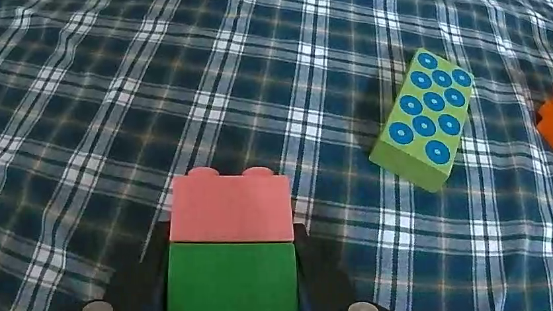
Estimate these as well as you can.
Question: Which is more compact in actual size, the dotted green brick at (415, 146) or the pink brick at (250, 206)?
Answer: the pink brick

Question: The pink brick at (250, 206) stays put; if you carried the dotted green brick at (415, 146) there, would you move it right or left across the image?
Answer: left

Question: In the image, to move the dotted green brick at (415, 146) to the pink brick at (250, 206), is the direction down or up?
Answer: down

